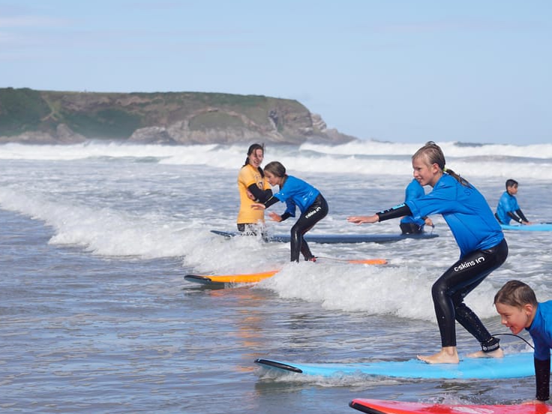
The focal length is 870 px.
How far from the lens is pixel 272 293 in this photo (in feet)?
33.5

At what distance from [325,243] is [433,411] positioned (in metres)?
9.50

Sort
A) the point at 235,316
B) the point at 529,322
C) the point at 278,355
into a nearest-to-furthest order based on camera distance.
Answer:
the point at 529,322 < the point at 278,355 < the point at 235,316

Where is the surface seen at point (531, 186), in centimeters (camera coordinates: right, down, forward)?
(898, -72, 3100)

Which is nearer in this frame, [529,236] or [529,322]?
[529,322]

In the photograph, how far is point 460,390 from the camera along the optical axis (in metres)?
6.00

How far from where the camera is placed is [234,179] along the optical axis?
34.8m

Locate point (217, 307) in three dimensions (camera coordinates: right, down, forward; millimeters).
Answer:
(-626, 1066, 9278)

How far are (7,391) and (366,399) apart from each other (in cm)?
239

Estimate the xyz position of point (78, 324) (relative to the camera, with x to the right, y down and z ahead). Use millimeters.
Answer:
(-1847, 1097, 8113)

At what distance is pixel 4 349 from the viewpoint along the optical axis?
7078 millimetres

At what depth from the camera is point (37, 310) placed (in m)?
8.78

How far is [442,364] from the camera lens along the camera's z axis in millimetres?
6291

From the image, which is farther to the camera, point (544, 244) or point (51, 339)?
point (544, 244)

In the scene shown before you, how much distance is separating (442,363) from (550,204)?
17.4 metres

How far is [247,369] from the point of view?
6492 millimetres

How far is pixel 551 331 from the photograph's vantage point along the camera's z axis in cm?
487

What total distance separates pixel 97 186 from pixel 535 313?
26513 millimetres

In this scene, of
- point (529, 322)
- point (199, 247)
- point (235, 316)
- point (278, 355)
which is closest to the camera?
point (529, 322)

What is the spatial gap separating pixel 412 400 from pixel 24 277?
6.69 metres

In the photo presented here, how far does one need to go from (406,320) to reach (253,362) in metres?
2.31

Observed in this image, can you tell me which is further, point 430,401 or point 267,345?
point 267,345

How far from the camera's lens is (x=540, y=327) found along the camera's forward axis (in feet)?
16.1
